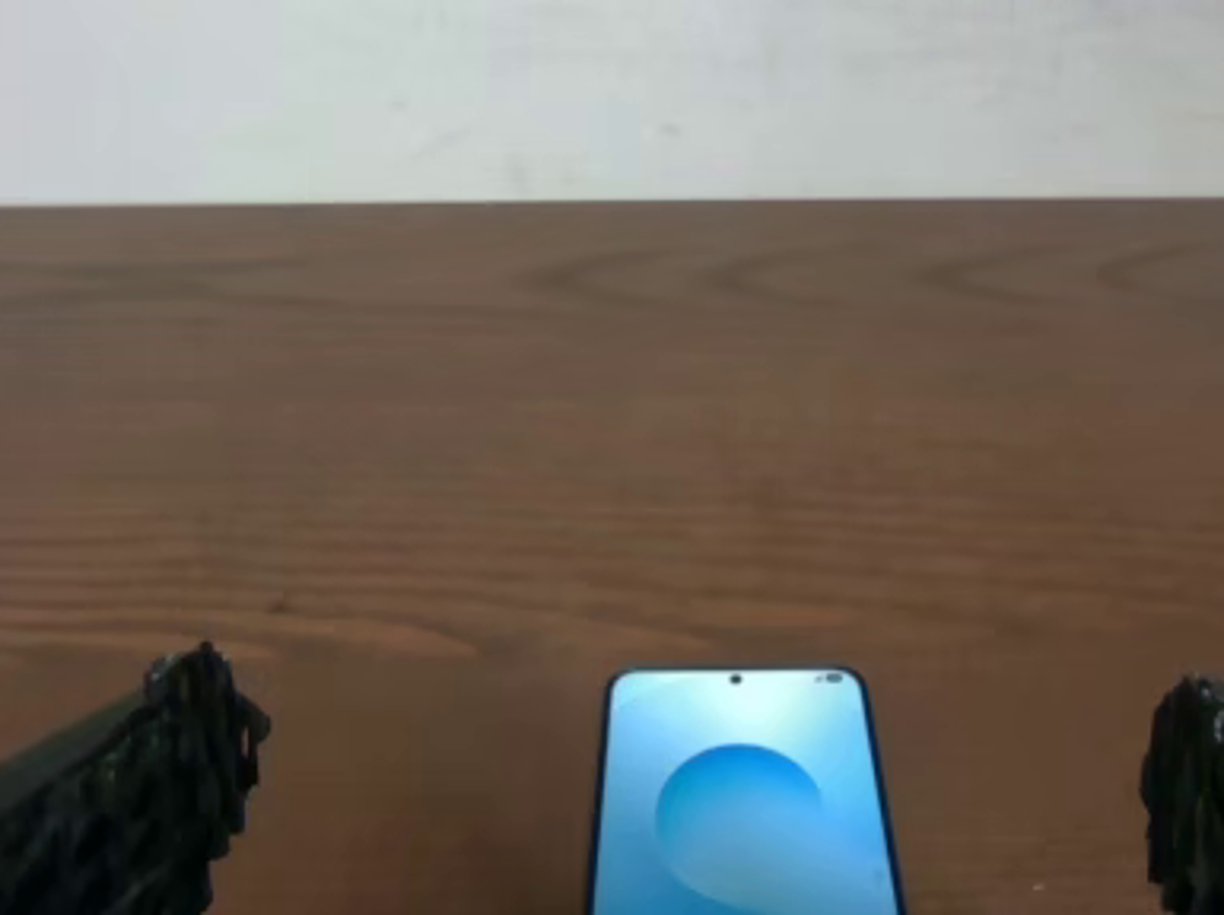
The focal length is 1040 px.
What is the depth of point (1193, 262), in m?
0.556
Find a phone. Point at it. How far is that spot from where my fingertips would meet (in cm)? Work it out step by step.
Where the fingertips would meet: at (688, 734), depth ≈ 9.5 cm
Phone: at (742, 833), depth ≈ 25.8 cm
Forward = object depth - fingertip depth = 25.8 - 9.5 = 16.3 cm
Right of the fingertips ≈ 1.2 cm
Down from the fingertips ≈ 8.3 cm
Straight-line distance = sqrt(forward^2 + right^2 + down^2) = sqrt(16.3^2 + 1.2^2 + 8.3^2) = 18.3 cm
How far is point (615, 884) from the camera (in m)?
0.247
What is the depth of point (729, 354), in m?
0.471
